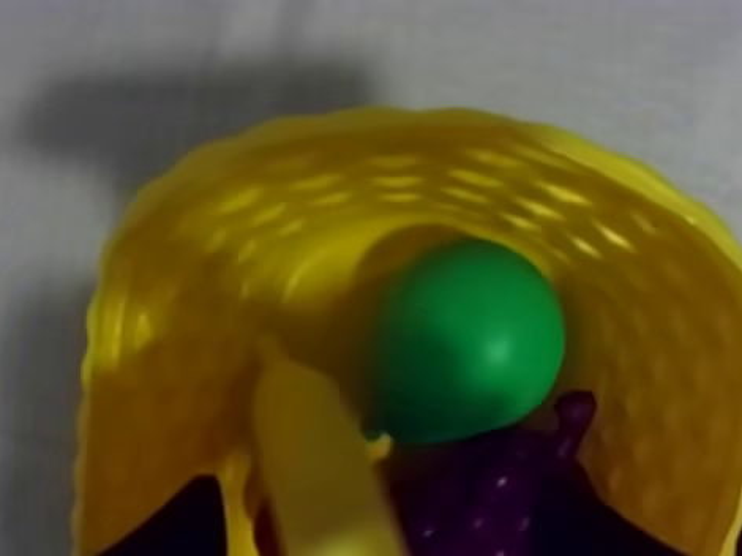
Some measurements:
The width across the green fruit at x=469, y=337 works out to 7 centimeters.
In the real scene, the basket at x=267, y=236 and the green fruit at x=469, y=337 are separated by 8 centimeters, point to point.
